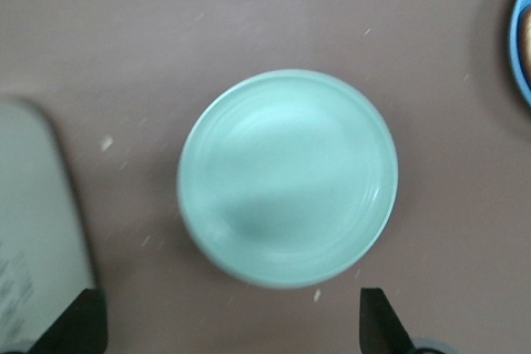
**What forward distance along the gripper's pointing direction separates the fingertips from the mint-green plate at column 288, row 174?
A. 1828 mm
B. 935 mm
C. 478 mm
D. 244 mm**
D. 244 mm

**so is the mint-green plate at column 288, row 174 left of the tool tip or what
A. No
B. Yes**
A. No

